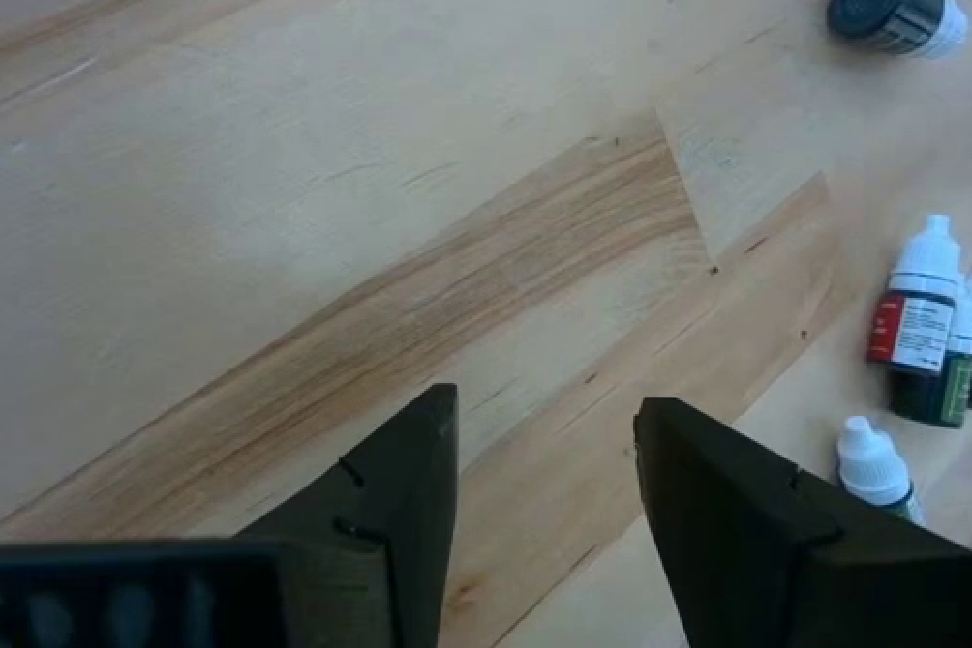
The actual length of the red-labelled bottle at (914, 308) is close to 1.9 in.
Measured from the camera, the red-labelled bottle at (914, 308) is 7.1 in away.
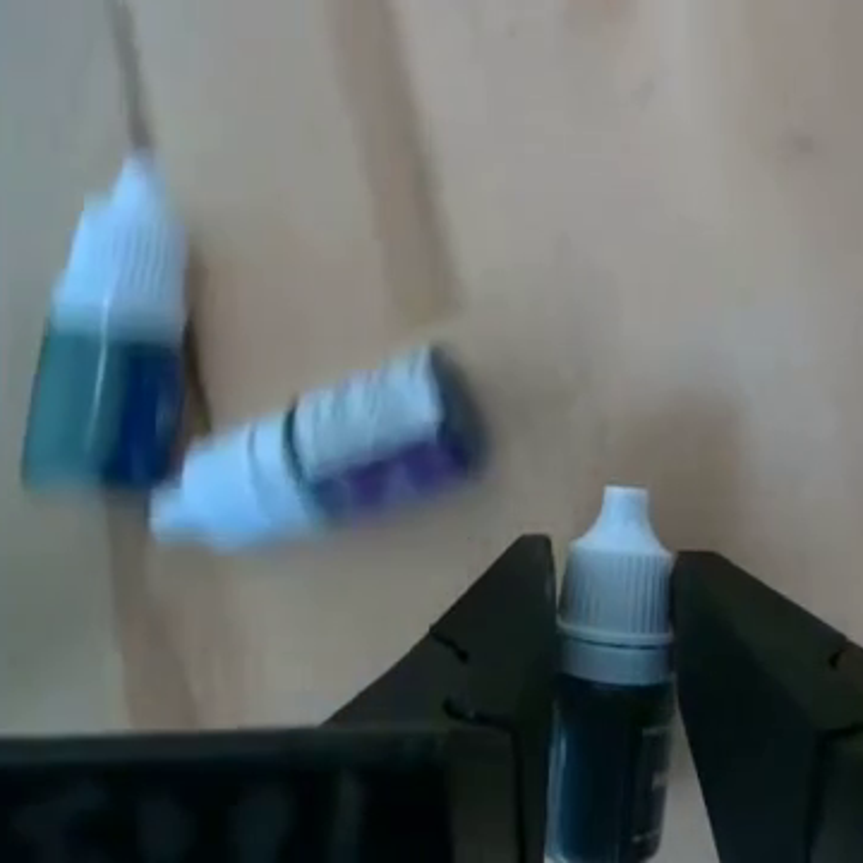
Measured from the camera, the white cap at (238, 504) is 4.0 in away.
